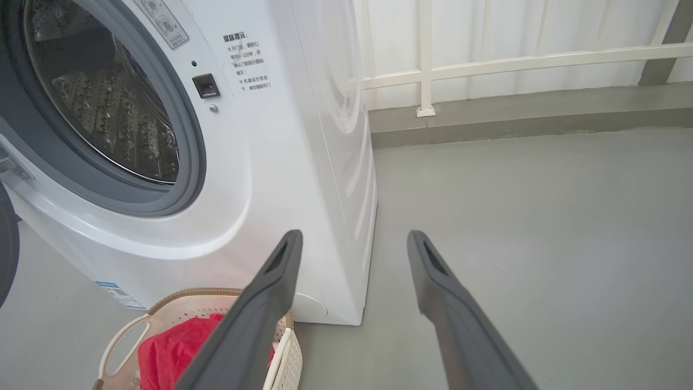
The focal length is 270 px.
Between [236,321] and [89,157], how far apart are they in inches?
22.06

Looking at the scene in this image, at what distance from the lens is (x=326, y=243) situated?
0.365 meters

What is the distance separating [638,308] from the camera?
0.448 m

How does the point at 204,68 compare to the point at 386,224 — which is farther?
the point at 386,224

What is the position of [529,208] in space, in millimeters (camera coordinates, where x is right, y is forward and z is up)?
(492, 694, -40)

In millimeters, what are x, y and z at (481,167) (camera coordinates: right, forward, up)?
(454, 873, 86)

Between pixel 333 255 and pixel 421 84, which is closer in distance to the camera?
pixel 333 255

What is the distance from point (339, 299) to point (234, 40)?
39.1 cm

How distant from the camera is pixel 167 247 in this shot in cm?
45.7

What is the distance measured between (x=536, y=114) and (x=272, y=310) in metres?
1.210

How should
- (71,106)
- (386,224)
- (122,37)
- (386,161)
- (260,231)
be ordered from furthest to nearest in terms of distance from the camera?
1. (386,161)
2. (386,224)
3. (71,106)
4. (260,231)
5. (122,37)

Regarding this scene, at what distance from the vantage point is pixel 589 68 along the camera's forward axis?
1.041m

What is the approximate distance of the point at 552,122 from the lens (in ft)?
3.111

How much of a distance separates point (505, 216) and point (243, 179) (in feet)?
2.158

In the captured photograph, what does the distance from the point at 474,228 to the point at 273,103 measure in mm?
606

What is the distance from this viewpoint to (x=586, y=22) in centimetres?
92.1

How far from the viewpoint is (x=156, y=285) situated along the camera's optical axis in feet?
1.731

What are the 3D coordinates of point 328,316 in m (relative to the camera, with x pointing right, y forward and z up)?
(-0.029, 0.489, -0.226)

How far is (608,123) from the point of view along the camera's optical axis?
923mm

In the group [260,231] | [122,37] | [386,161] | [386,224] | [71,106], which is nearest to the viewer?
[122,37]

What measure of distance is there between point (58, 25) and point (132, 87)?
6.25 inches

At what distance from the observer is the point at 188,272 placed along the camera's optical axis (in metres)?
0.469

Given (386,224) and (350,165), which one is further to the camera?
(386,224)
